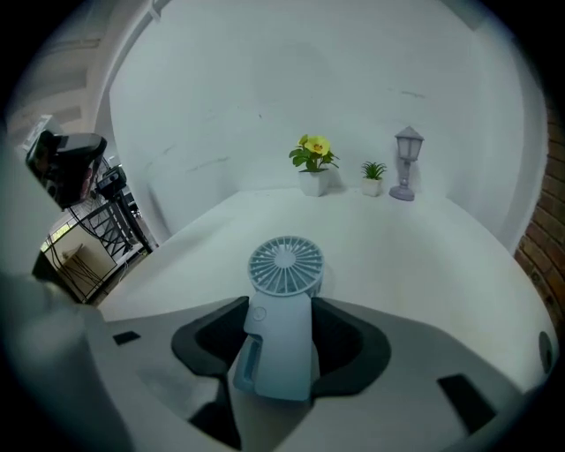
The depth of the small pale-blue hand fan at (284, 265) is eleven centimetres.
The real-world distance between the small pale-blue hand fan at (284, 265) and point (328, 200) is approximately twenty-six centimetres.
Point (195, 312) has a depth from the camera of six centimetres.
